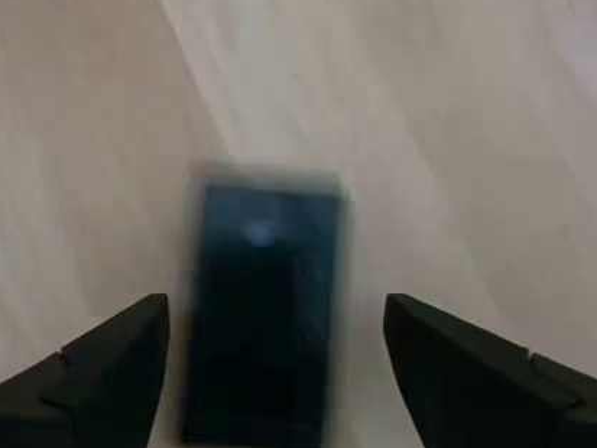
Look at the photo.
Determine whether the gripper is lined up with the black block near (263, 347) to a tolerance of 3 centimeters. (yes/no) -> yes
